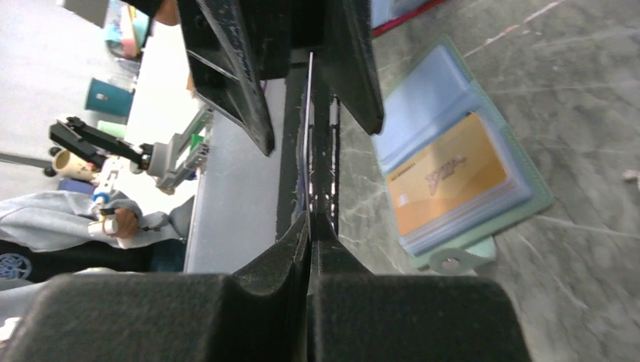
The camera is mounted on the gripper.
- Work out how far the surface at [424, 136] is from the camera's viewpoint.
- 24.5 centimetres, roughly.
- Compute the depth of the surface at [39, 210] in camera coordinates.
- 94.5 centimetres.
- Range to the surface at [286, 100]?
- 48.2 centimetres, roughly.
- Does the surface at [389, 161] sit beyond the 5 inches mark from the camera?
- yes
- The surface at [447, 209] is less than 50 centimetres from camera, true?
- yes
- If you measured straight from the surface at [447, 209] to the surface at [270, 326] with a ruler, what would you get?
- The distance is about 18.4 centimetres.
